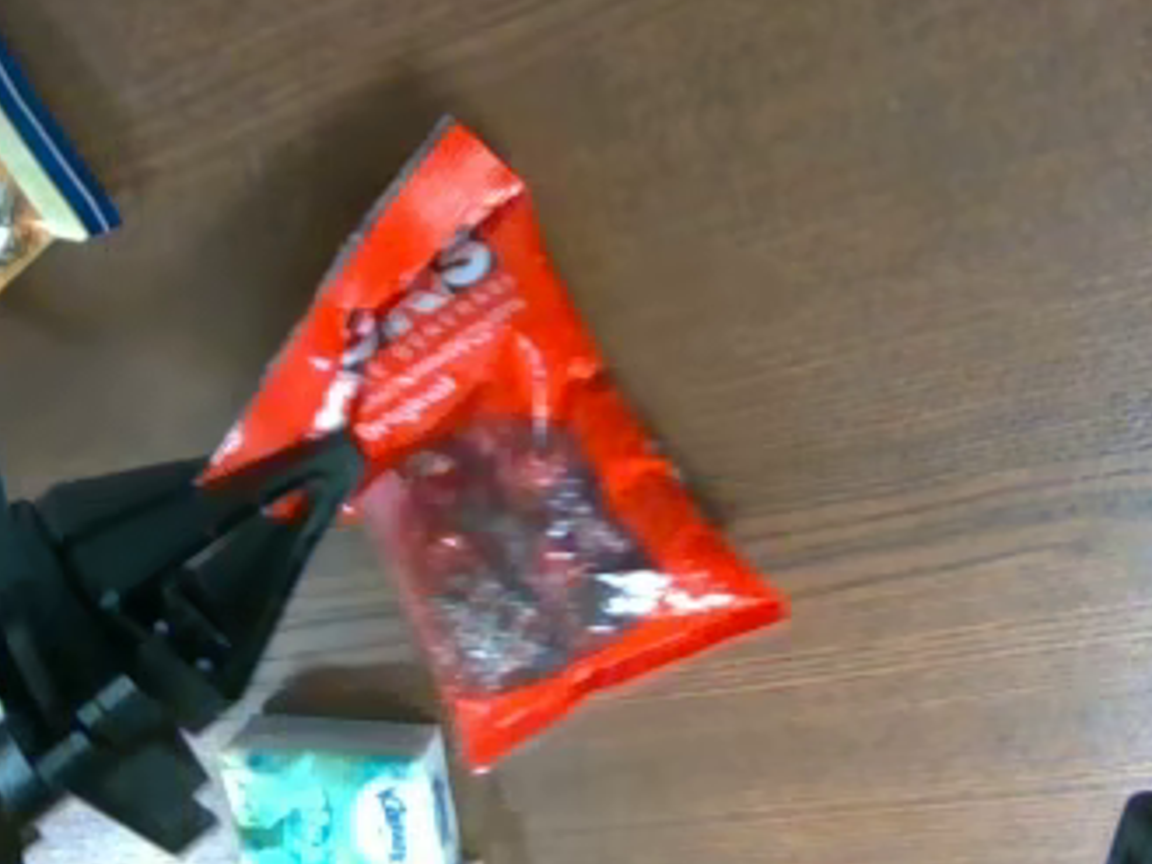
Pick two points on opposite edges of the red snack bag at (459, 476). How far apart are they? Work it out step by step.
Actual size ≈ 14.2 cm
Endpoints: (333, 272), (593, 691)
Size in pixels = sqrt((593 - 333)^2 + (691 - 272)^2) = 493 px
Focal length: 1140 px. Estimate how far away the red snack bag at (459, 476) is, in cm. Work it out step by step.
Distance from the camera = focal length * actual size / size in pixels = 1140 * 14.2 / 493 = 32.8 cm
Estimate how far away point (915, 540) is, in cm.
32.3
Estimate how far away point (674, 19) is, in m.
0.303
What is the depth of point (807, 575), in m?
0.335
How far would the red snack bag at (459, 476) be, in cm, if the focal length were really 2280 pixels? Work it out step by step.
Distance from the camera = focal length * actual size / size in pixels = 2280 * 14.2 / 493 = 65.7 cm
